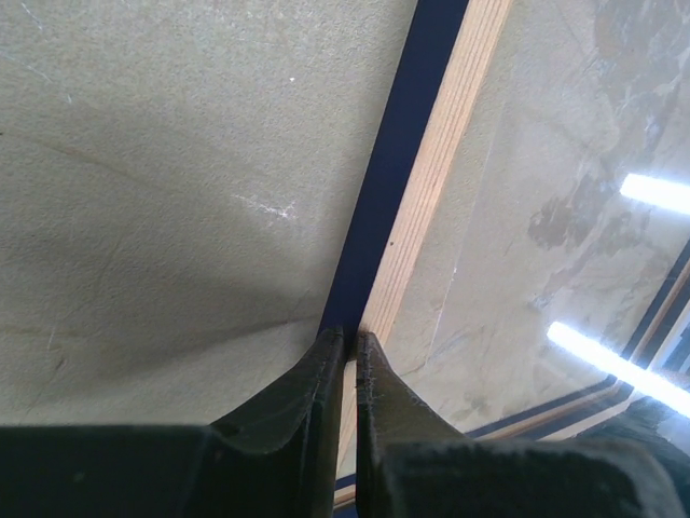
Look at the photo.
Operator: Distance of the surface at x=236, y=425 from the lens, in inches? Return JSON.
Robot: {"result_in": 3.0}
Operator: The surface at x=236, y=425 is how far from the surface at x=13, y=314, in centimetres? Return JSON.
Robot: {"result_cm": 6.8}
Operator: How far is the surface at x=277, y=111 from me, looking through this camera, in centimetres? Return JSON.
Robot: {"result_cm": 11.8}
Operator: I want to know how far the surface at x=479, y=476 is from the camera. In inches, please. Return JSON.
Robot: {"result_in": 1.2}
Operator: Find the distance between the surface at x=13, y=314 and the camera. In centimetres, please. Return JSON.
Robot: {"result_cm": 10.9}
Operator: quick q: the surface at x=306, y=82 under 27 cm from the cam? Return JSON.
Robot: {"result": true}
